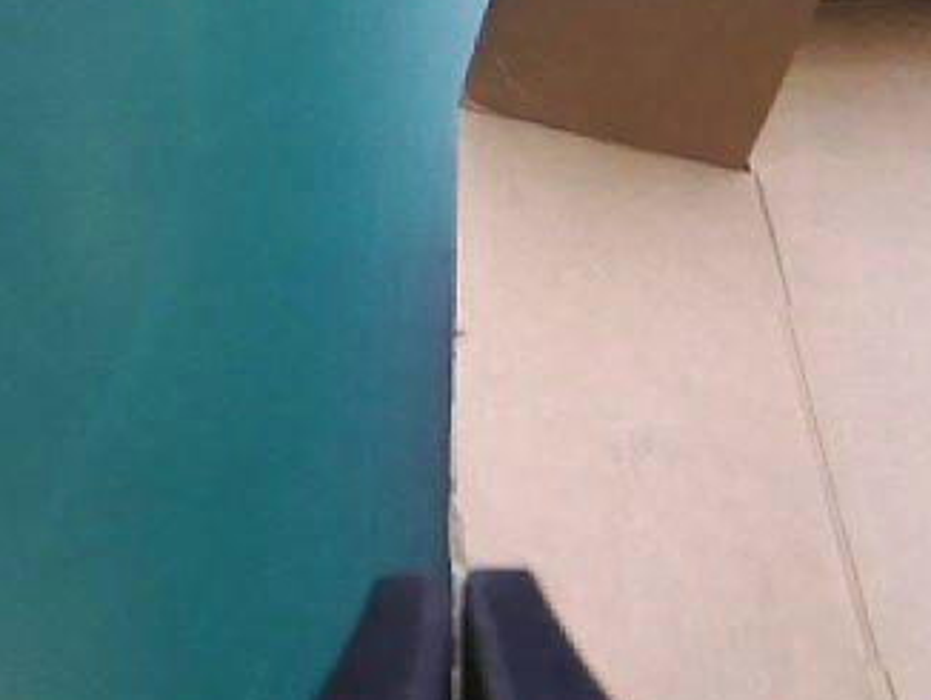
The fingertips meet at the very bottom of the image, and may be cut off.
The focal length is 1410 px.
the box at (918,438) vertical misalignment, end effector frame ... 92 mm down
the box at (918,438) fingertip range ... 278 mm
